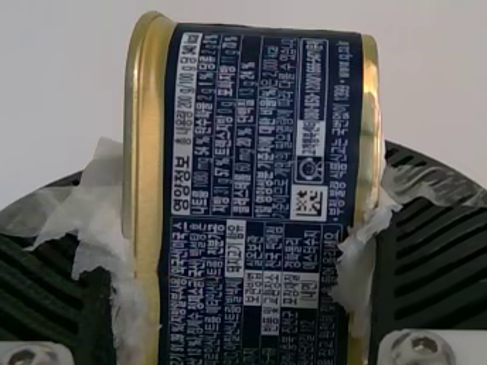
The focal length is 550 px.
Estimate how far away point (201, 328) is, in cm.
10.3
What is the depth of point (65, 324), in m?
0.080
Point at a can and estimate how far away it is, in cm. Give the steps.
Position in the image: (254, 159)
Opposite edges: (123, 231), (344, 235)
Size in pixels = √((344 − 123)² + (235 − 231)²) = 221 px
True size ≈ 4.0 cm
Distance from the camera = focal length × true size ÷ size in pixels = 550 × 4.0 ÷ 221 = 10.0 cm
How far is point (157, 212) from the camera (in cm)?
10.1
